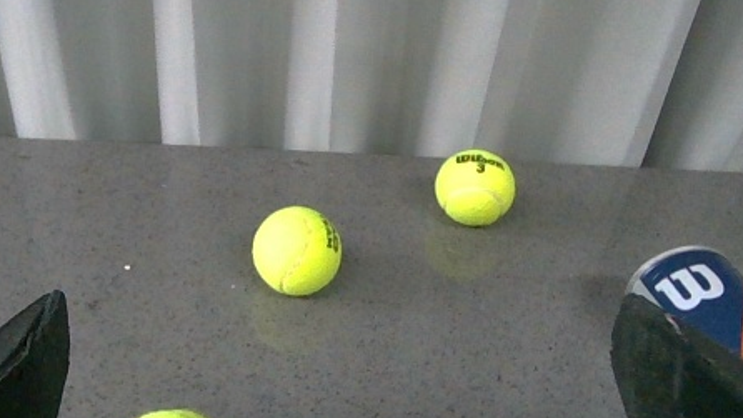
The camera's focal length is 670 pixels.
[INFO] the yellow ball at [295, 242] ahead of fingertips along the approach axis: 12.5 inches.
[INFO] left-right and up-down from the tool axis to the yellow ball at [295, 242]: 0.3 inches right, 8.3 inches down.
